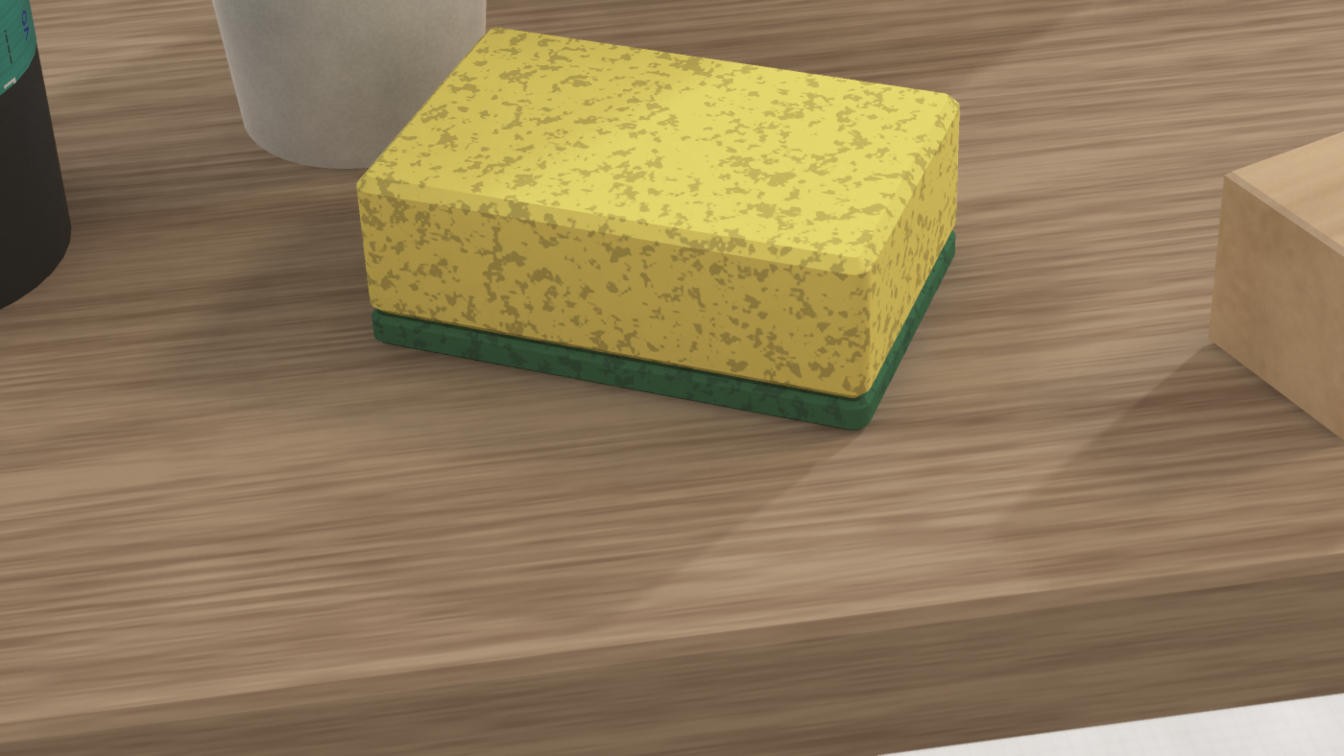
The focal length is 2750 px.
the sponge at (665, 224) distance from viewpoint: 17.7 inches
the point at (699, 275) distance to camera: 17.8 inches
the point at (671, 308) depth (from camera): 18.0 inches
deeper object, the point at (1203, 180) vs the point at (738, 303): the point at (1203, 180)
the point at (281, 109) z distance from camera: 20.8 inches
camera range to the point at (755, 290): 17.7 inches
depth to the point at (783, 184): 18.1 inches
